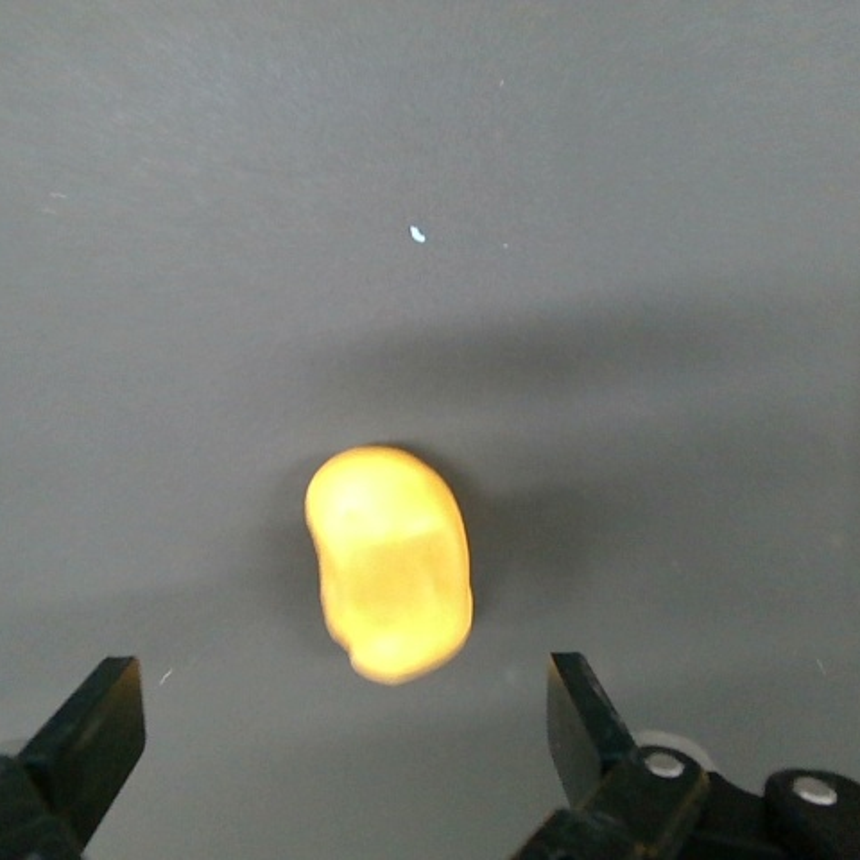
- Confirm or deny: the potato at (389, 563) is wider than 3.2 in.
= No.
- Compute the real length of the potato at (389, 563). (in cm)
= 9.4
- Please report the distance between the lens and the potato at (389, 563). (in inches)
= 10.3
